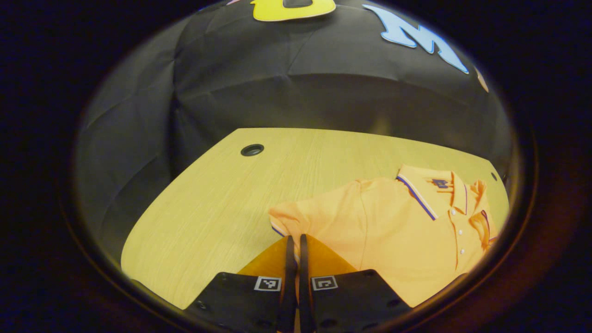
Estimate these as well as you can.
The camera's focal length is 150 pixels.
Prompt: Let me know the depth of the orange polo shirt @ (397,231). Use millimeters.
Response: 133

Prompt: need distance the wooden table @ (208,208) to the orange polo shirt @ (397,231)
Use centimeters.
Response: 25.6

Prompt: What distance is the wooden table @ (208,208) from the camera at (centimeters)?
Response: 18.2

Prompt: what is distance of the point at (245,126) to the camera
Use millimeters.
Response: 490

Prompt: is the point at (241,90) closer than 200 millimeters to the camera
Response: nope

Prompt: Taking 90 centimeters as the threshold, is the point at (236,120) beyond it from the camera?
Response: nope

